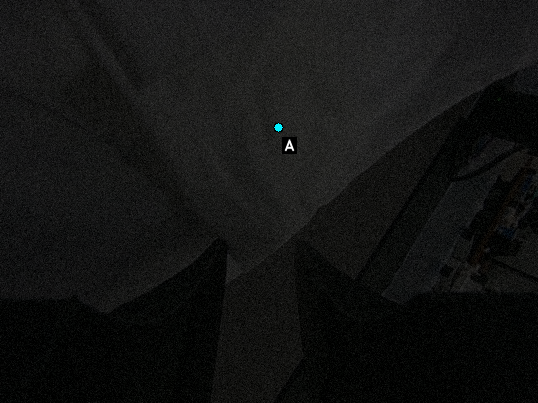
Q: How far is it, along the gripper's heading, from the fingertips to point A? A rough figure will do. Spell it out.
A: three centimetres
